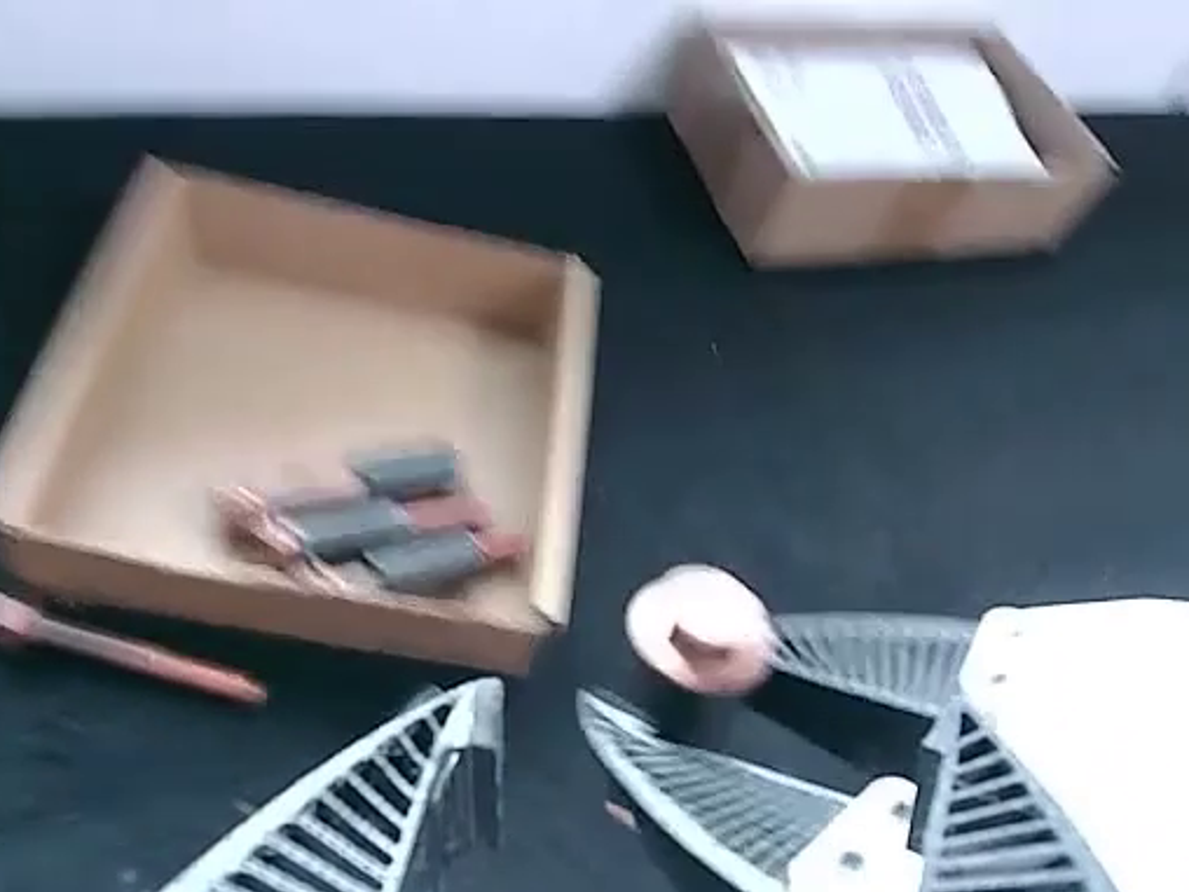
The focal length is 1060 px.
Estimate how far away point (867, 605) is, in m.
0.397
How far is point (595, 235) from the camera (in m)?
0.472
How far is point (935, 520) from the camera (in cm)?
43.0
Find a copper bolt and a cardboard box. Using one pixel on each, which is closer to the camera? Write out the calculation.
Copper bolt: pixel (12, 621), depth ≈ 30.5 cm
Cardboard box: pixel (246, 328), depth ≈ 38.6 cm
Compare the depths: 30.5 < 38.6
Closer: copper bolt
